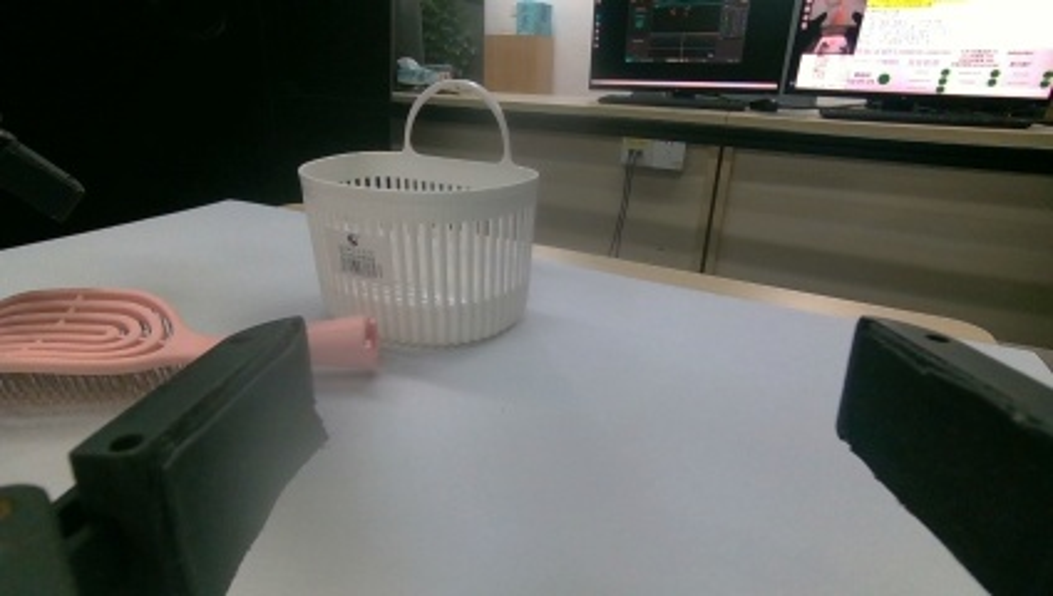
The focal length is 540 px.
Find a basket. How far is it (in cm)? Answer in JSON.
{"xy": [418, 217], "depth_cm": 29.9}
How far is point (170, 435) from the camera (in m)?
0.056
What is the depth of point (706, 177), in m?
1.457
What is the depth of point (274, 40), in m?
1.283
